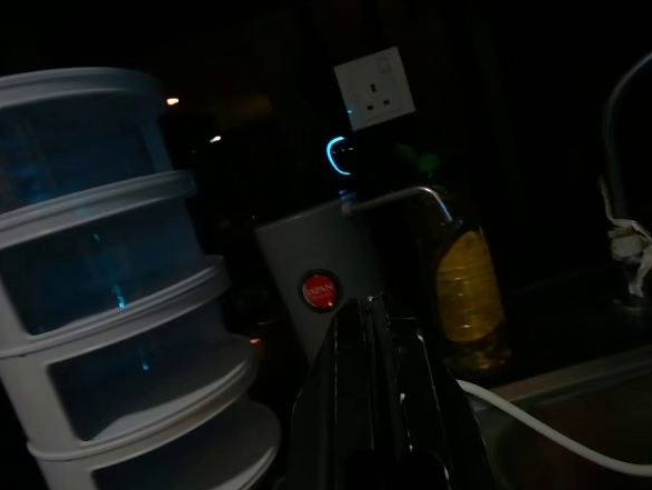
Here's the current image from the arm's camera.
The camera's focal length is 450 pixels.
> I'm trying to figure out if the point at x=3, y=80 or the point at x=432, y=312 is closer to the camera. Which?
point at x=3, y=80
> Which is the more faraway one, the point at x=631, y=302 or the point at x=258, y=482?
point at x=631, y=302
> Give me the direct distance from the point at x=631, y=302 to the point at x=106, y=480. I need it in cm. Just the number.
59.6
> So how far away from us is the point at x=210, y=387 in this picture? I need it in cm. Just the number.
41.9
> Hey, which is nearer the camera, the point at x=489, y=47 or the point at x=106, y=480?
point at x=106, y=480
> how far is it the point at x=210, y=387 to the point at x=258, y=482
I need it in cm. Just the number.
10.8
